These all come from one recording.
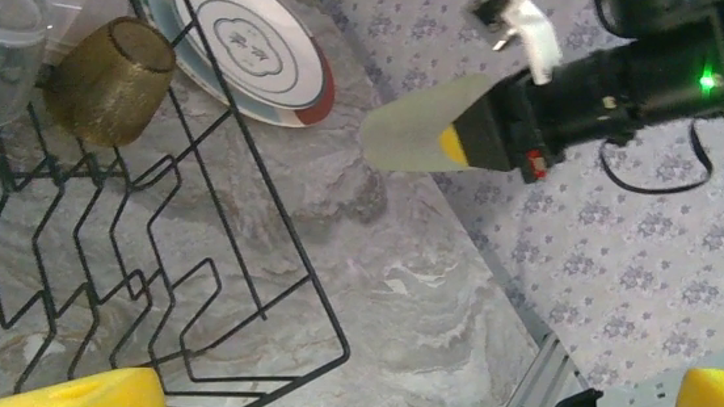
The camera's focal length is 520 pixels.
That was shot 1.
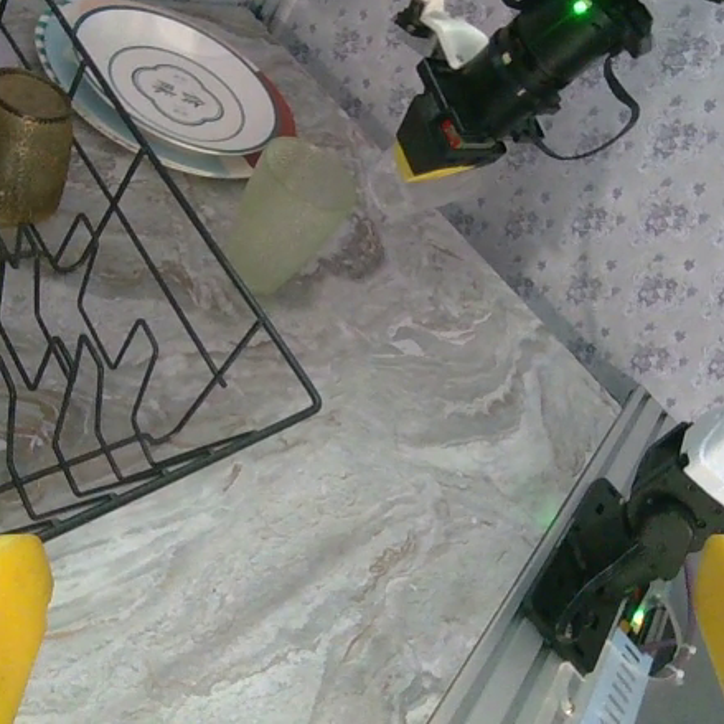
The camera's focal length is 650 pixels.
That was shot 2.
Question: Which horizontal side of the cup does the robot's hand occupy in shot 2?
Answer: right

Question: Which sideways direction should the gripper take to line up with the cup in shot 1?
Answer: left

